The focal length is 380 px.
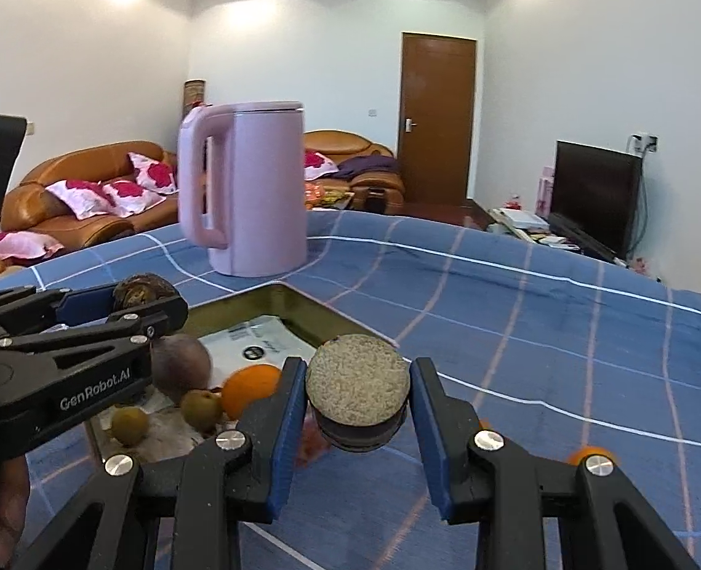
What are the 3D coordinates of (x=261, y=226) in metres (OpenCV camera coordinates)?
(-0.107, -0.070, 0.446)

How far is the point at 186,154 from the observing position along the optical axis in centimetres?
36.0

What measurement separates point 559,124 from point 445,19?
8.199 feet

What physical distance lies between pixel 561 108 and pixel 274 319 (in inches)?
98.59

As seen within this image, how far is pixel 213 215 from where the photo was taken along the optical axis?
433 mm

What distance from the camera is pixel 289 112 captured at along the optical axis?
0.412 meters

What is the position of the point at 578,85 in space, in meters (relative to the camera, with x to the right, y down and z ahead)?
(1.379, -1.186, 1.741)

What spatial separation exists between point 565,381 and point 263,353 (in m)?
0.259

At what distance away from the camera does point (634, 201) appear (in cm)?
120.2

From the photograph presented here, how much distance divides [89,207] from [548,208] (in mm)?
2809

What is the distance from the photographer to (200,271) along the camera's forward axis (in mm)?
473

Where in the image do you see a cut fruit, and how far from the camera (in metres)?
[357, 379], 0.119 metres

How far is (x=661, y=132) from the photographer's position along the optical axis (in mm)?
1092

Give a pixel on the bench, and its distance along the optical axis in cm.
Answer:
(567, 370), 29.0 cm

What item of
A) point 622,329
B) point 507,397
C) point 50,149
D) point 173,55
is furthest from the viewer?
point 173,55

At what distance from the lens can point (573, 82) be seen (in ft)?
5.937

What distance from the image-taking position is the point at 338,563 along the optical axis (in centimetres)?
14.8

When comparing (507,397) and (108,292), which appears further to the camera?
(507,397)

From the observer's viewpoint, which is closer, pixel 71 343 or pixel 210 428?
pixel 71 343
